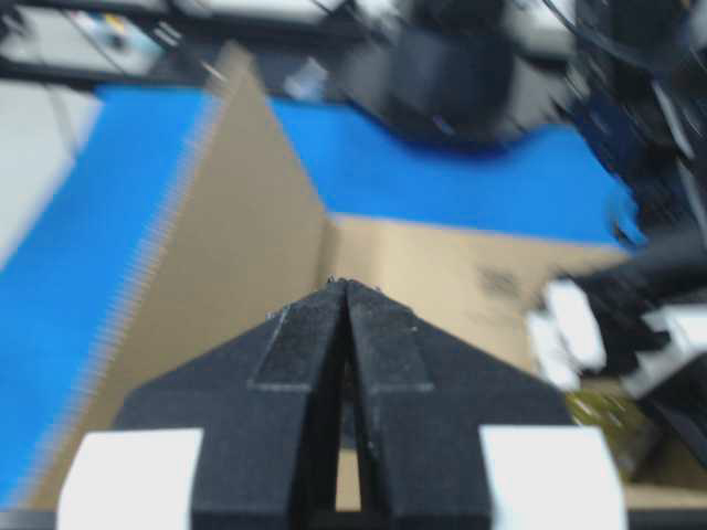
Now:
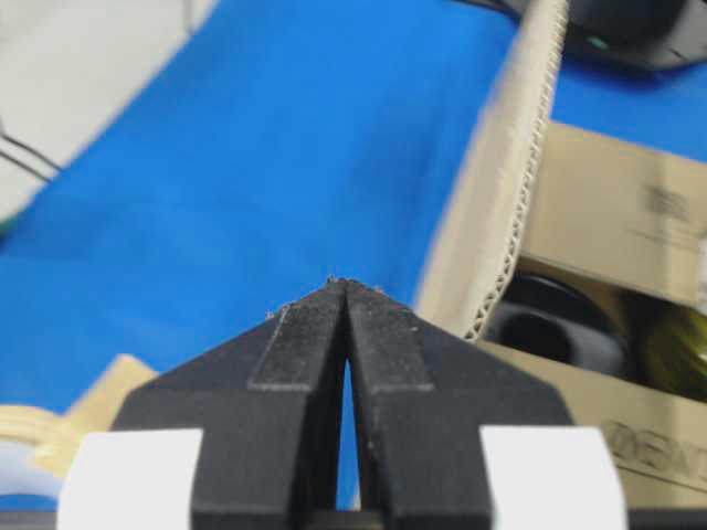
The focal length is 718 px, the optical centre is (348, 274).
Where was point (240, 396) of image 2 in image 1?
on the gripper
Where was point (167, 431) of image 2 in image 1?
on the gripper
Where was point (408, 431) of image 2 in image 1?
on the gripper
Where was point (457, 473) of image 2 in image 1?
on the gripper
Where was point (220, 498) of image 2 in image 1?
on the gripper
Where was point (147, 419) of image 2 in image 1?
on the gripper
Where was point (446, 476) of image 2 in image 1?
on the gripper
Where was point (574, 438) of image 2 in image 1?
on the gripper
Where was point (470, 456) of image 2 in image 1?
on the gripper
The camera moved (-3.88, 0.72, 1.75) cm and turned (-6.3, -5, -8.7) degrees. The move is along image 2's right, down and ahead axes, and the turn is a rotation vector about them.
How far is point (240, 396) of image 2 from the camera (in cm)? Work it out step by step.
Same point in image 1: it moves with the camera, so can't triangulate
Depth by eye ~ 9.5 cm
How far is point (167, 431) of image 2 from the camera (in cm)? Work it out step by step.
Same point in image 1: it moves with the camera, so can't triangulate
Depth by eye ~ 8.6 cm
